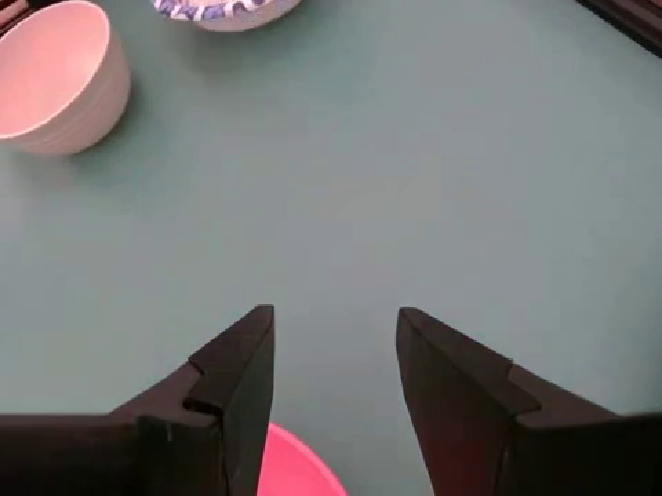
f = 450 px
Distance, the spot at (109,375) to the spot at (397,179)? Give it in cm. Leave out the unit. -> 25.4
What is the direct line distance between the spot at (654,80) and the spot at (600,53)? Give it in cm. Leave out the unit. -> 4.0
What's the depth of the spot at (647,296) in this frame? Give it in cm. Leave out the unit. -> 26.4
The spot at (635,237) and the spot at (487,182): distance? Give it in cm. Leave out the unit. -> 9.0
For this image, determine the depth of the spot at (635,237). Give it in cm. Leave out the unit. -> 27.9
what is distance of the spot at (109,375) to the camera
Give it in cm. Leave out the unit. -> 30.9
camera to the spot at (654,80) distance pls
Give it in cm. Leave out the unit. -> 31.9
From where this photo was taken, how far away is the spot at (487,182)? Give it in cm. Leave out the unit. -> 31.3
